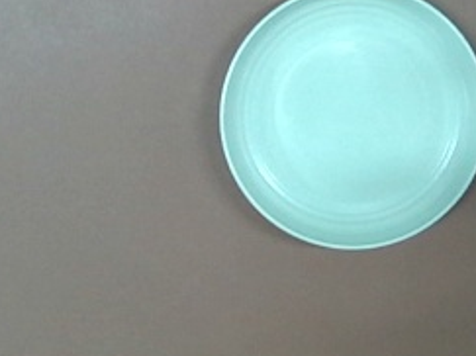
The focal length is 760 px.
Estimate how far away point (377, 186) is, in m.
0.54
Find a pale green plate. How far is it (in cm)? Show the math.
Location: (355, 90)
Endpoints: (260, 22), (448, 210)
Apparent size = √((448 − 260)² + (210 − 22)²) = 266 px
Real size ≈ 18.5 cm
Depth = focal length × real size ÷ apparent size = 760 × 18.5 ÷ 266 = 52.9 cm
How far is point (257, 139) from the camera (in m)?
0.54
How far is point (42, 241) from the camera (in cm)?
56.0
